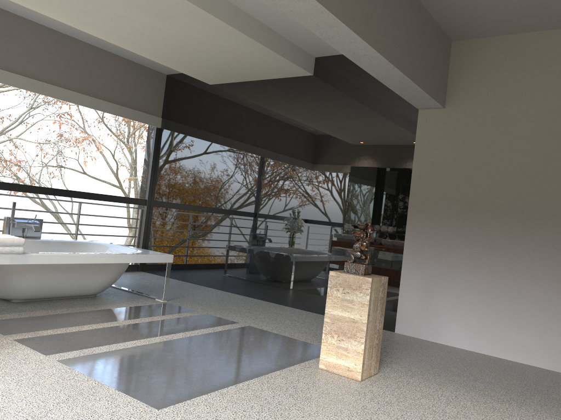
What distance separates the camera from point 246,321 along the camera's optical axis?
15.4 ft

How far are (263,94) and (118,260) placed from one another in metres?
2.84

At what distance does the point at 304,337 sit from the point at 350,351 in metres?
1.07

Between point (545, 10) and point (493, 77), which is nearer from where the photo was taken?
point (545, 10)

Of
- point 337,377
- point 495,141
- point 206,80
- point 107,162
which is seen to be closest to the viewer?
point 337,377

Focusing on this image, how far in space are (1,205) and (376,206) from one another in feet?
17.1

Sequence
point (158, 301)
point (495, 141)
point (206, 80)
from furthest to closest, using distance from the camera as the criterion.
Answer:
point (206, 80) → point (158, 301) → point (495, 141)

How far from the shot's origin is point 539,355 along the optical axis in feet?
13.8

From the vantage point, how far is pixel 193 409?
8.17 feet

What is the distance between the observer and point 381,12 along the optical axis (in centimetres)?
354

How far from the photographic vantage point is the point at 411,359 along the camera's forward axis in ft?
13.1

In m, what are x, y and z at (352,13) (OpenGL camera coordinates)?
(0.47, 1.26, -3.19)

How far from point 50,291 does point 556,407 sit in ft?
13.8

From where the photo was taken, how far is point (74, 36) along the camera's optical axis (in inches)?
240

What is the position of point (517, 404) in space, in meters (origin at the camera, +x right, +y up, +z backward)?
(1.54, -1.30, -3.16)

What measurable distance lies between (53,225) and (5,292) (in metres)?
3.48

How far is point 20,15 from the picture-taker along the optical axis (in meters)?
5.54

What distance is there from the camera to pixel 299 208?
5.77 metres

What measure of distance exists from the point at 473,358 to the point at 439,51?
2836mm

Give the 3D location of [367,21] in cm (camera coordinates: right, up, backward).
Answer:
(60, 128, -337)

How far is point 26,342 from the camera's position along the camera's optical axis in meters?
3.27

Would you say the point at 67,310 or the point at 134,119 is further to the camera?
the point at 134,119

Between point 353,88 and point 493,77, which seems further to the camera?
point 353,88
